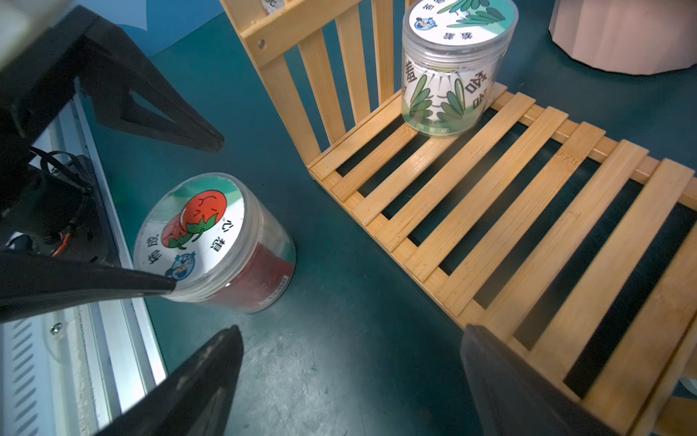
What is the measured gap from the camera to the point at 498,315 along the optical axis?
0.571ft

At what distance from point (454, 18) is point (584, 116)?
0.602 ft

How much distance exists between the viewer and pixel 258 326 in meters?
0.21

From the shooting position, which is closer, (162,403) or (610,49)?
(162,403)

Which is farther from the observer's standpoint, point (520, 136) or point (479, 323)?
point (520, 136)

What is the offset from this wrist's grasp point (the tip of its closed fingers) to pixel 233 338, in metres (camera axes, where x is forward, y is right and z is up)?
(0.001, -0.046, 0.002)

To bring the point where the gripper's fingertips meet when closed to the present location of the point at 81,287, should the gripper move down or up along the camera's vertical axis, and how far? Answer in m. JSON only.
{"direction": "up", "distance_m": 0.019}

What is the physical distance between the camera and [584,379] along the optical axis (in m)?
0.16

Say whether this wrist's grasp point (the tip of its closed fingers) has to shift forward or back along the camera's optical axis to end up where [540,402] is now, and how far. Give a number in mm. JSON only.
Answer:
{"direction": "back", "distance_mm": 38}

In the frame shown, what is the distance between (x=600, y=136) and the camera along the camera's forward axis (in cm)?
22.5

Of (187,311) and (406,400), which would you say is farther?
(187,311)

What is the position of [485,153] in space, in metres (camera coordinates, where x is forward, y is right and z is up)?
(0.235, 0.131, 0.046)

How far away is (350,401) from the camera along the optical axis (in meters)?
0.18

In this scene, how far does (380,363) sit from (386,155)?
0.17 m

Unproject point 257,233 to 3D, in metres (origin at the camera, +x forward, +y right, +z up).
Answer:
(0.164, -0.061, -0.018)

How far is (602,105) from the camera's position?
259 millimetres

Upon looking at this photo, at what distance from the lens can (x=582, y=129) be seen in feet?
0.76

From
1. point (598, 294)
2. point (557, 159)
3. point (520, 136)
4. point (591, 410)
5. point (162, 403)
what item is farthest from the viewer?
point (520, 136)

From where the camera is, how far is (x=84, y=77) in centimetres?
12.9

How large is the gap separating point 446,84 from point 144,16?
0.57m

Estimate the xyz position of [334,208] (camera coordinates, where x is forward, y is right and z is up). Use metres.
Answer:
(0.253, -0.015, -0.003)

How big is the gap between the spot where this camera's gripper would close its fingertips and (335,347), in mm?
114

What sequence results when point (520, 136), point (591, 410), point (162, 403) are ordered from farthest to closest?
point (520, 136) → point (591, 410) → point (162, 403)

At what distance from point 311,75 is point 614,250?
10.39 inches

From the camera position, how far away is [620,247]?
0.18 metres

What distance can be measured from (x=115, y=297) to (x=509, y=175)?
0.28m

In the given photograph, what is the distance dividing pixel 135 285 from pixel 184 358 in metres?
0.13
